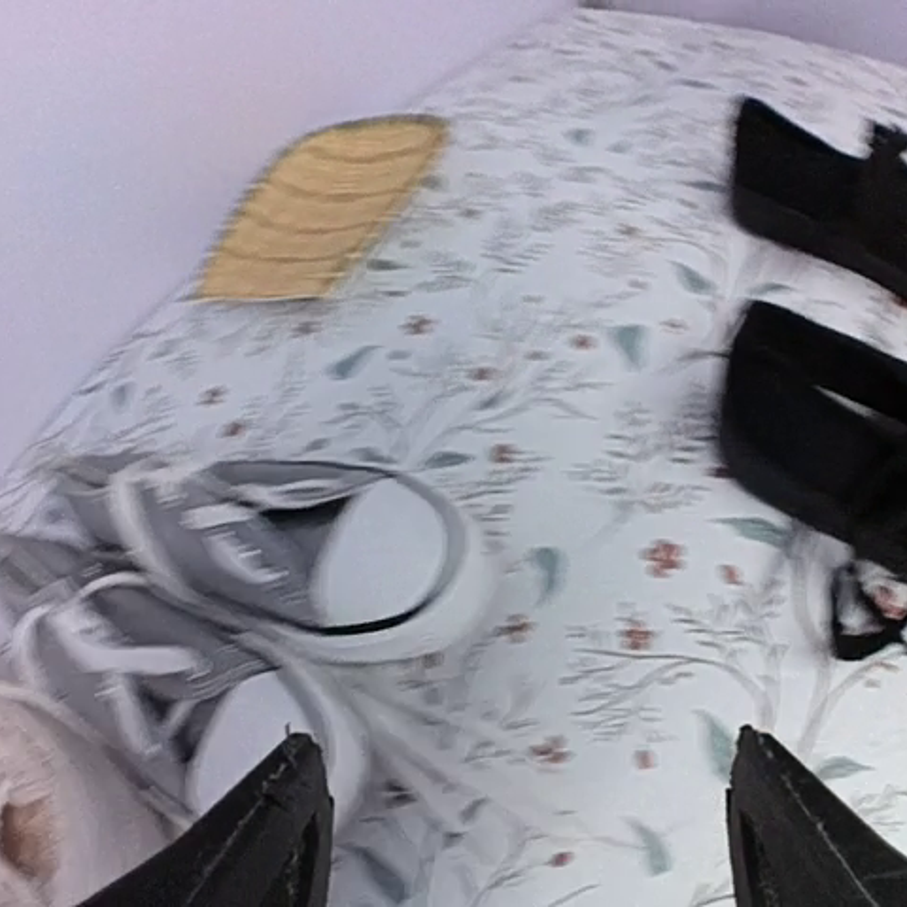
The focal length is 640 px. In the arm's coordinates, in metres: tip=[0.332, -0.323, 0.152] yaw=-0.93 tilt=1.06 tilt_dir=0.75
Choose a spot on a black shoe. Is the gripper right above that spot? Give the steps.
Black shoe: pixel (870, 216)
Where the gripper would land: (601, 807)
Gap right in the picture ≈ 0.165 m
Gap up in the picture ≈ 0.258 m
Picture right, in the arm's axes = (cos(yaw), sin(yaw)) = (cos(-0.93), sin(-0.93)) = (0.598, -0.802)
Picture up, in the arm's axes = (-sin(yaw), cos(yaw)) = (0.802, 0.598)
Move = gap right · picture right + gap up · picture up = 0.165 · (0.598, -0.802) + 0.258 · (0.802, 0.598) = (0.306, 0.022) m
Target = tip + move = (0.332, -0.323) + (0.306, 0.022) = (0.638, -0.301) m
Length of the move = √(0.306² + 0.022²) = 0.307 m
Lined up (within 0.02 m)? 0.307 ≥ 0.02, so no
